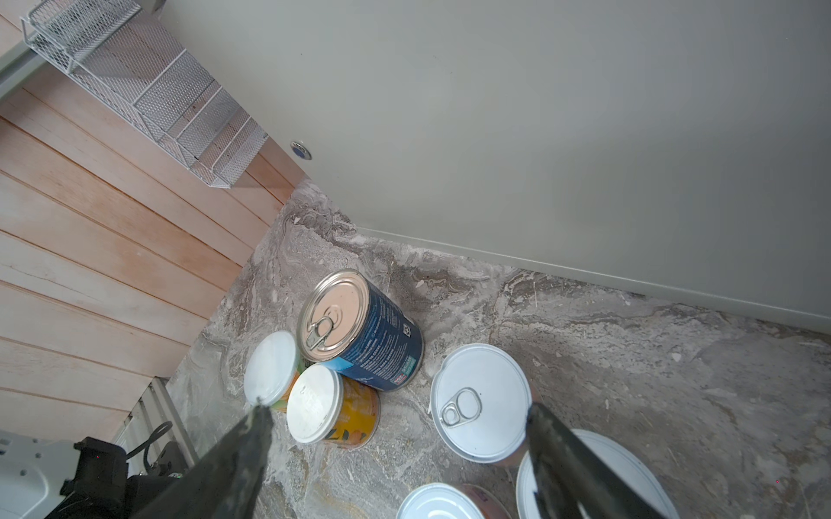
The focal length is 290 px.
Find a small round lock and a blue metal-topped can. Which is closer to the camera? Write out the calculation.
Small round lock: pixel (298, 148), depth ≈ 33.7 cm
Blue metal-topped can: pixel (356, 332), depth ≈ 24.4 cm
Depths: 24.4 < 33.7
Closer to the camera: blue metal-topped can
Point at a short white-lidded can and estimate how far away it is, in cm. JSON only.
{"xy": [480, 392], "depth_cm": 21.4}
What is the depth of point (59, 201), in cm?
49.9
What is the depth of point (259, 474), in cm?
8.5
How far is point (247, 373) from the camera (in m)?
0.323
